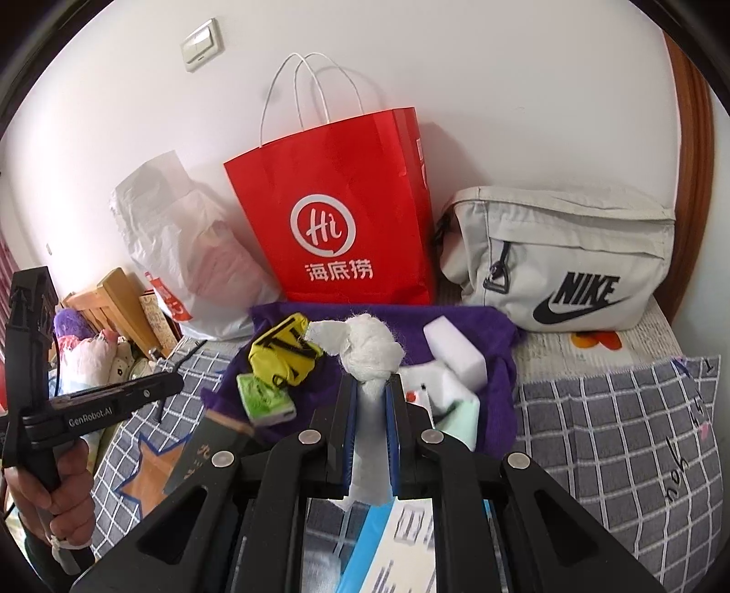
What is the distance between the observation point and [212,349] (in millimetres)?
439

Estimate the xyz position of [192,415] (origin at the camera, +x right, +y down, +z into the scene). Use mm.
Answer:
(-266, 157, 336)

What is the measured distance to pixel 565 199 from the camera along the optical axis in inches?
9.71

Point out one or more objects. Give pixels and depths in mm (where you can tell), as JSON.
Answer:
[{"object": "white sponge block", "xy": [454, 354], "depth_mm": 264}, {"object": "green tissue pack", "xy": [265, 397], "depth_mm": 292}, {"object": "grey checked cover", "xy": [616, 411]}, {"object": "knotted white cloth", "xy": [370, 347], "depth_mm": 113}, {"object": "pale grey Nike pouch", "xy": [561, 260], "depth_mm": 259}]

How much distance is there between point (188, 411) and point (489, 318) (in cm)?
44.7

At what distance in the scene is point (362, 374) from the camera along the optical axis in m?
0.110

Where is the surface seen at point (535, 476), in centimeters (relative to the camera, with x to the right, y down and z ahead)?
(4.2, 4.2, 5.3)

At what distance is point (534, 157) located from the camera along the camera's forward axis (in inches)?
12.08

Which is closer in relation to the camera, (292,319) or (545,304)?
(545,304)

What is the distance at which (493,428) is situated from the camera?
0.215 m

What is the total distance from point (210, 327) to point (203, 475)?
0.417 meters

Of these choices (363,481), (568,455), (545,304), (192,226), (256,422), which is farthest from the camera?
(192,226)

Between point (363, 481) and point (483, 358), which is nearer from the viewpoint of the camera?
point (363, 481)

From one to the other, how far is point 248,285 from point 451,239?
308 millimetres

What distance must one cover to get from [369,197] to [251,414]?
268mm

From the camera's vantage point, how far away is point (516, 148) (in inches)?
12.11

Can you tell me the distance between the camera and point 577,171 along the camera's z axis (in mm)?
295

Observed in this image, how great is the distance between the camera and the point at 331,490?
0.202 ft
